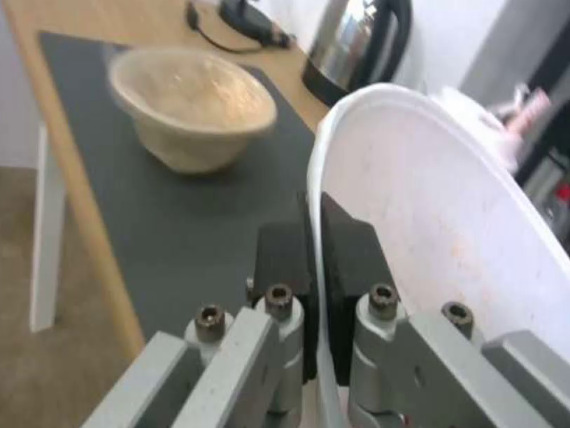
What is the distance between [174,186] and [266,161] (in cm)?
15.7

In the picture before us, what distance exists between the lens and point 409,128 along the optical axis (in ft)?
0.68

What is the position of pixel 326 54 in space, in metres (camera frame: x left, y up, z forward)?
(-0.092, 0.265, 0.754)

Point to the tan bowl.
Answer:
(194, 109)

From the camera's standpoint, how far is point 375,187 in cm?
20.9

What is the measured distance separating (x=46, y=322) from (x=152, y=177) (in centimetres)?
84.9

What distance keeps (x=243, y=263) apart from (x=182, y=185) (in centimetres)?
10.5

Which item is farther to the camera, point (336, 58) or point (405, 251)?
point (336, 58)

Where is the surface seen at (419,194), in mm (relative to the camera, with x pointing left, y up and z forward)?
(-87, 10, 220)

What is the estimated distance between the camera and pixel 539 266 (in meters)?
0.20

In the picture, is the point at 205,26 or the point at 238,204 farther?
the point at 205,26

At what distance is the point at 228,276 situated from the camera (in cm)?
34.1

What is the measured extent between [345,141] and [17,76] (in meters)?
1.39

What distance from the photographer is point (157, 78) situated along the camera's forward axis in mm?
415

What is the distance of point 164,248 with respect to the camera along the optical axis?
33.1 cm

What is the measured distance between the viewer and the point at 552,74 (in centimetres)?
66.4

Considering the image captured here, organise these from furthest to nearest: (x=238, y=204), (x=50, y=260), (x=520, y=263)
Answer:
(x=50, y=260)
(x=238, y=204)
(x=520, y=263)

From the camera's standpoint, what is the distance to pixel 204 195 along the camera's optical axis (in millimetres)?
401
